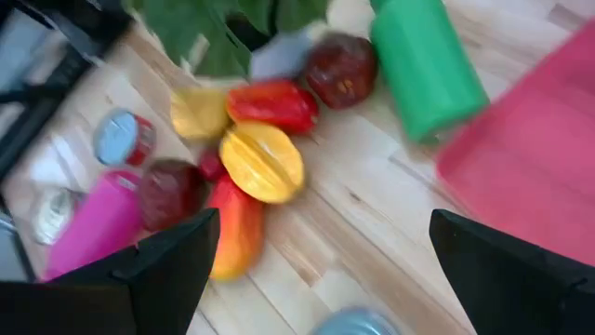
Is the dark red fruit at (341, 67) down or up from the orange fruit at (237, 228) as it appears in the image? Format: JSON

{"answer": "up"}

Imagine someone sliding the orange fruit at (237, 228) over to the dark red fruit at (341, 67). Right or left, in the image? Format: JSON

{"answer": "right"}

Against the yellow star fruit at (262, 161), is the red pepper down or up in the picture? Format: JSON

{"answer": "up"}

In the frame, is the red pepper left or right of the gripper jaws? Format: JSON

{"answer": "left"}

